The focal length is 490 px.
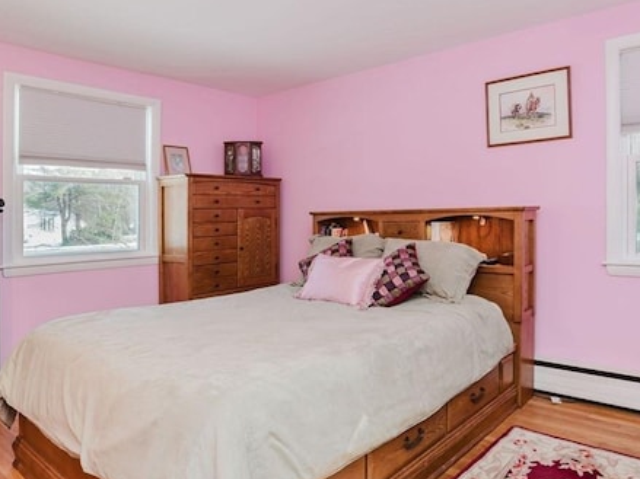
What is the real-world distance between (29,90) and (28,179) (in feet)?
2.15

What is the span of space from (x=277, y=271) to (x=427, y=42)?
2.53 meters

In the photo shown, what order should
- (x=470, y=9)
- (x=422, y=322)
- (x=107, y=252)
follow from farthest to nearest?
(x=107, y=252)
(x=470, y=9)
(x=422, y=322)

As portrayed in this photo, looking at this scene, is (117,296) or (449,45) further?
(117,296)

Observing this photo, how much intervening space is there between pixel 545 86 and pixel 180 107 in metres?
3.10

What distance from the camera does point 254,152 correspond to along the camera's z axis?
4.69 metres

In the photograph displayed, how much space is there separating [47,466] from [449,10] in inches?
124

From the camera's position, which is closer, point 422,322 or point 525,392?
point 422,322

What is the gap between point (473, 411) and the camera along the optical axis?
8.62 feet

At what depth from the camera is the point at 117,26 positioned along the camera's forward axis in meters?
3.14

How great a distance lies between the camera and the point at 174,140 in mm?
4452

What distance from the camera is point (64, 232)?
12.9ft

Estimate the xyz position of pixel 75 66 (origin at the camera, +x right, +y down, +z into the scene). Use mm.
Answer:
(-1912, -1363, 3825)

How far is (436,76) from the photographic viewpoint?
366 centimetres

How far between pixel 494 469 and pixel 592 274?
1432 mm

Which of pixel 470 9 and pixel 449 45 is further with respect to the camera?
pixel 449 45

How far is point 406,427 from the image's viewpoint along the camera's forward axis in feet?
6.70

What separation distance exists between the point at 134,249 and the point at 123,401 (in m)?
2.88

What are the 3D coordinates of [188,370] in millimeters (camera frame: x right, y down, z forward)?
(-442, 441, 1700)

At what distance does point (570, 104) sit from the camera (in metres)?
3.04

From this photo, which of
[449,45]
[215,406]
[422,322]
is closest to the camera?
[215,406]

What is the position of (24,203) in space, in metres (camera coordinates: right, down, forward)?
(-2.17, -0.28, 3.67)

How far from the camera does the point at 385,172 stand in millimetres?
4035
